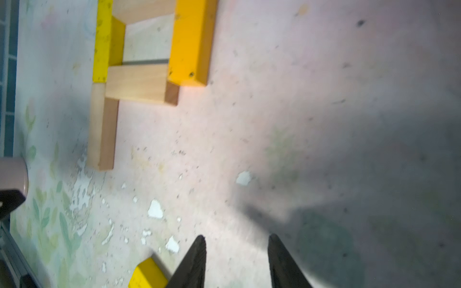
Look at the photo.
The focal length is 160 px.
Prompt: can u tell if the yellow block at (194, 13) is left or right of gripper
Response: left

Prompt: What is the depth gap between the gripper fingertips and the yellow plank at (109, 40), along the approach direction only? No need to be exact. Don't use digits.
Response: one hundred thirty-six millimetres

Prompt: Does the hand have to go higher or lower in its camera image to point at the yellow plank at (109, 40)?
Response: up

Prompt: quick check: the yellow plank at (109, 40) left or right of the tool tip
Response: left

